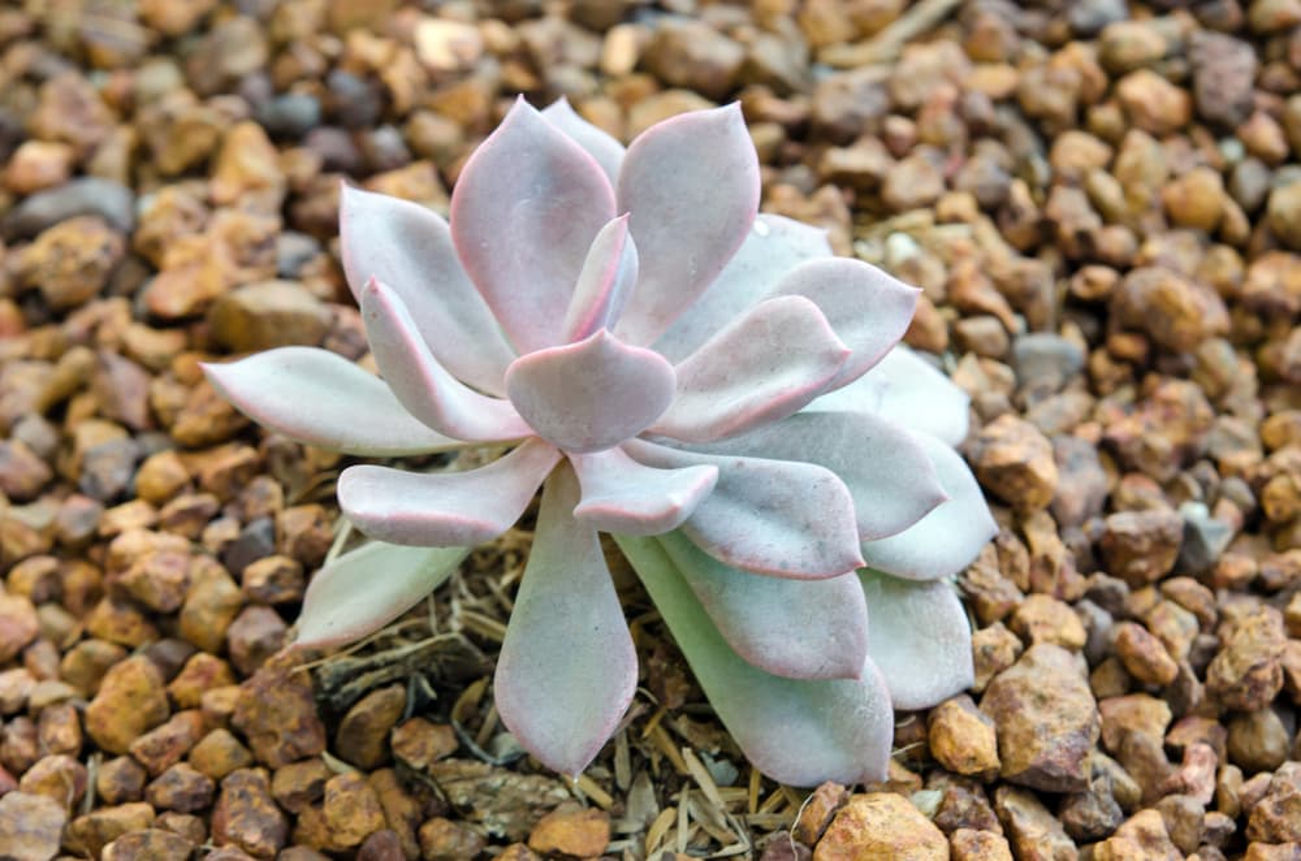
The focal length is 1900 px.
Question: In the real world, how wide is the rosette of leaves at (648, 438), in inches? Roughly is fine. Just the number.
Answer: 5

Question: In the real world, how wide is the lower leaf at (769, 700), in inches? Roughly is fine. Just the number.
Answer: 1

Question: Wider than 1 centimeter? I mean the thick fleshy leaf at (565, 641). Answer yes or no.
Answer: yes

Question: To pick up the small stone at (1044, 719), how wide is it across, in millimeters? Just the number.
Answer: 17

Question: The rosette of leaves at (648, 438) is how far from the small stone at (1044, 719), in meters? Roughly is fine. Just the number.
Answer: 0.08

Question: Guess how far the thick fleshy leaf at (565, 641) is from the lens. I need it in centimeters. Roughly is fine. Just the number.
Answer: 30

